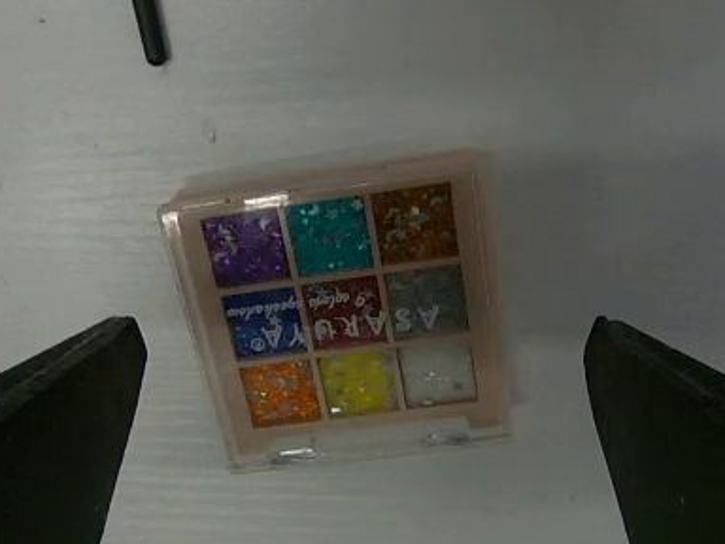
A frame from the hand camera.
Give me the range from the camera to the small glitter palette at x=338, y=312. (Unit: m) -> 0.173 metres.
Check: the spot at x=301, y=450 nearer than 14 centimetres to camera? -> No.
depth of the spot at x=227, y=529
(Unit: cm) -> 20.5 centimetres.
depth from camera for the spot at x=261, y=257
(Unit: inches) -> 6.6 inches.
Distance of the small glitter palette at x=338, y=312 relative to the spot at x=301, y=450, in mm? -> 42 millimetres.
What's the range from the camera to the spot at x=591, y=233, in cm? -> 16.7 centimetres.
